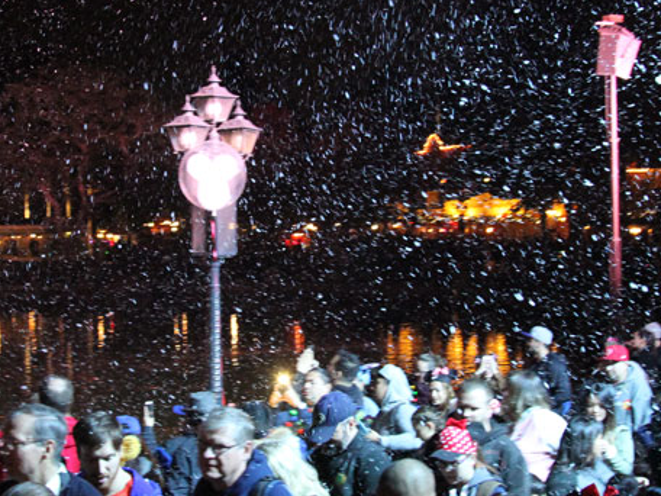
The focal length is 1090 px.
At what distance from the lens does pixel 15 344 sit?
2818 cm

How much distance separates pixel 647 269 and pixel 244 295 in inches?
620

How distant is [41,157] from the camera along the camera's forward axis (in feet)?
174

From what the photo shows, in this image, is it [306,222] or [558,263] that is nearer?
[558,263]

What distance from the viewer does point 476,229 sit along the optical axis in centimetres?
4955

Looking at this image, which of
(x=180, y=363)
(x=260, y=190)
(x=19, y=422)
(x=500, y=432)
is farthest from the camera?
(x=260, y=190)

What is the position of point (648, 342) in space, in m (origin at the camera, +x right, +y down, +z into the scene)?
(3.10, 0.92, 10.87)

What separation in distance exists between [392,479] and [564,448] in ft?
5.48

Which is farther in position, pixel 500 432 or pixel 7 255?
pixel 7 255

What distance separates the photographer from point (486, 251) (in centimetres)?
3955

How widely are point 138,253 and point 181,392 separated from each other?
35591 millimetres

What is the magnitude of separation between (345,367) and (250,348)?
18450 millimetres

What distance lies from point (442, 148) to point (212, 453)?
58001 mm

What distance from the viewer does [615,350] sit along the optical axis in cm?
732

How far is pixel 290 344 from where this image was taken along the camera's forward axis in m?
26.5

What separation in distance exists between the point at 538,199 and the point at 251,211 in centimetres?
2753

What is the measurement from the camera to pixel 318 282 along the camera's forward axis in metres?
41.3

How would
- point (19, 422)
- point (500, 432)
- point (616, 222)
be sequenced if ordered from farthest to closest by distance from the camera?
point (616, 222) → point (500, 432) → point (19, 422)

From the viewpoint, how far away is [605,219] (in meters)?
44.9

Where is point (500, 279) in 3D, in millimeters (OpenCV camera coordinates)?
(5544, 1001, 35991)

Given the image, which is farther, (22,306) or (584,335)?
(22,306)

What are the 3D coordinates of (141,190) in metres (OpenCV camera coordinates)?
(-9.45, -2.86, 54.14)

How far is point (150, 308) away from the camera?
3614 centimetres
